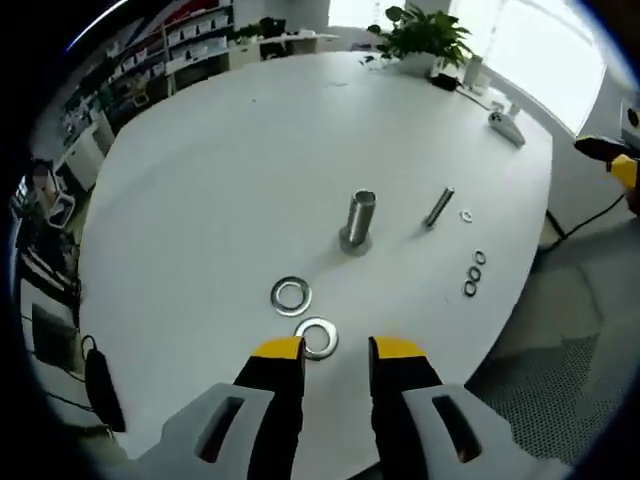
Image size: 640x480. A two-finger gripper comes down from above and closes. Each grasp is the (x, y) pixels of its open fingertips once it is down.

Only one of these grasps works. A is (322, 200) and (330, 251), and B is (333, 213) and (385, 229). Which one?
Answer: B

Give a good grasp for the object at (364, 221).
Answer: [[335, 216], [382, 227]]

